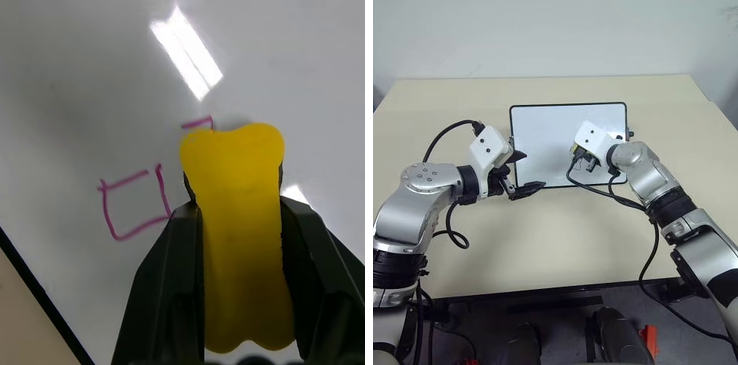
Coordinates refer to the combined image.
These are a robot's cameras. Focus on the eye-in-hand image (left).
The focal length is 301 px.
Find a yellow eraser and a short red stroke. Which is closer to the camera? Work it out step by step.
Yellow eraser: at (236, 229), depth ≈ 8.3 cm
Short red stroke: at (196, 122), depth ≈ 11.5 cm
Compare the depths: 8.3 < 11.5
Closer to the camera: yellow eraser
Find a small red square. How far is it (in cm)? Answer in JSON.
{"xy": [133, 204], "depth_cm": 11.7}
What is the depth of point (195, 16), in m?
0.113
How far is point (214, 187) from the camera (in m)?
0.086
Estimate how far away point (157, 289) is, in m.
0.063
